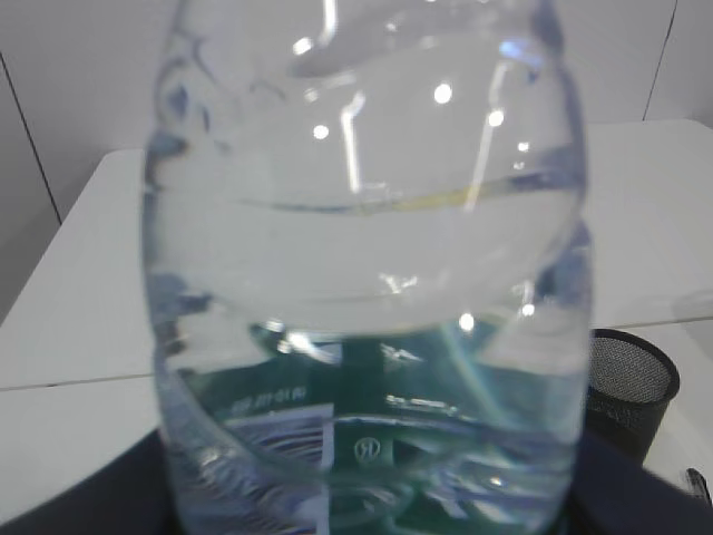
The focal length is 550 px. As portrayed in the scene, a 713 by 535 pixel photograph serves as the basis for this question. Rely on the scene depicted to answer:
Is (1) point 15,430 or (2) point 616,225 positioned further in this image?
(2) point 616,225

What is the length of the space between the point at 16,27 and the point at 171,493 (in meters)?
1.04

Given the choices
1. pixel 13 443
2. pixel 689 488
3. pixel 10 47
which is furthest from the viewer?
pixel 10 47

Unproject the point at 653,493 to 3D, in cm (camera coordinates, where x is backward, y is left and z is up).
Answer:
(-7.0, -3.7, -3.1)

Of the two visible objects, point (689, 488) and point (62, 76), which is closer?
point (689, 488)

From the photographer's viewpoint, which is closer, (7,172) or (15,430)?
(15,430)

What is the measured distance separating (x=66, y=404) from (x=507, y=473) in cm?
55.4

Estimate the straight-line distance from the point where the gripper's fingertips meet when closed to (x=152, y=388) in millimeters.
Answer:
496

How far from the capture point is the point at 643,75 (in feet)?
3.58

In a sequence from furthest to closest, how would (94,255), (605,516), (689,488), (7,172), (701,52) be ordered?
1. (701,52)
2. (7,172)
3. (94,255)
4. (689,488)
5. (605,516)

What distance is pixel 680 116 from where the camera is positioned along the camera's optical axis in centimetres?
115.4

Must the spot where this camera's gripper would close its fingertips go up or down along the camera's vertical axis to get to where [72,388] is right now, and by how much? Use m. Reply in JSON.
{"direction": "down", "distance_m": 0.109}

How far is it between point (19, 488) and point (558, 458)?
1.723 ft

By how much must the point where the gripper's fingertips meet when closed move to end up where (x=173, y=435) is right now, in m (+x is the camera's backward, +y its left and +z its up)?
(0.033, 0.032, 0.002)

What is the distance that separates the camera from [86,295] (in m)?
0.68

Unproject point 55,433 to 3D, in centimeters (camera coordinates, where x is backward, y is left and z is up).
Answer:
(-51.2, 28.0, -17.0)

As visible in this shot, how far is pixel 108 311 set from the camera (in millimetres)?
656

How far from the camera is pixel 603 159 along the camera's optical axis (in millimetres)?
993

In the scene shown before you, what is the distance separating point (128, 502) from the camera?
0.07 m

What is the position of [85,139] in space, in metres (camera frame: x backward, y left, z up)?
(-0.999, 0.493, 0.198)

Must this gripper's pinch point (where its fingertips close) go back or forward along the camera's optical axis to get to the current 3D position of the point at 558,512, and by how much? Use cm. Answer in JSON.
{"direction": "back", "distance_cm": 4.8}

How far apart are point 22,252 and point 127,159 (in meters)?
0.29

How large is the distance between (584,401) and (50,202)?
3.271 ft

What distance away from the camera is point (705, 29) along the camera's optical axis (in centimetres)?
105.8

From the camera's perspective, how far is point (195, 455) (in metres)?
0.08

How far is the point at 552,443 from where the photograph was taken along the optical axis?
8.4 centimetres

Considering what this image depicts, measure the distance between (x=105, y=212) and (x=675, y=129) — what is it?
107.6cm
